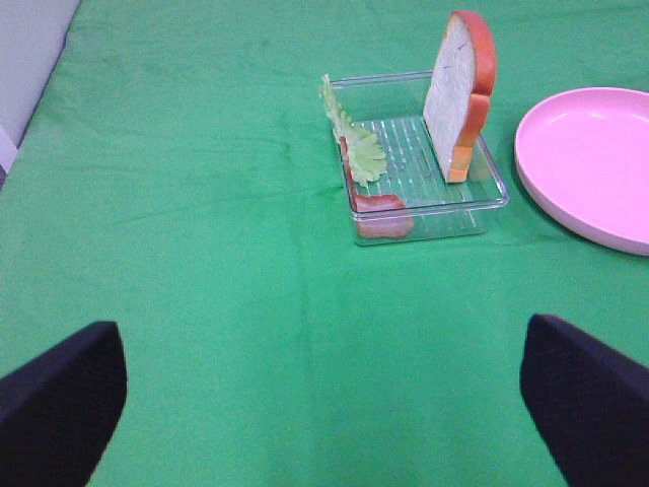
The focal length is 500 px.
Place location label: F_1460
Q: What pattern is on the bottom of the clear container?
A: Parallel raised lines
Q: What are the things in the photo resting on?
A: A green cloth-like surface
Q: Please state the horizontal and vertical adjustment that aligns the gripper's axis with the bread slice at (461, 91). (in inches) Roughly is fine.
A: Right: 5in, up: 1in
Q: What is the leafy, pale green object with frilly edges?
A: It is a piece of lettuce, possibly a toy one.
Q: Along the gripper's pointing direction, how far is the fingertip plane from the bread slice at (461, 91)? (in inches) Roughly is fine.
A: Around 13in
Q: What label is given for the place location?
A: The place location label is F_1460.
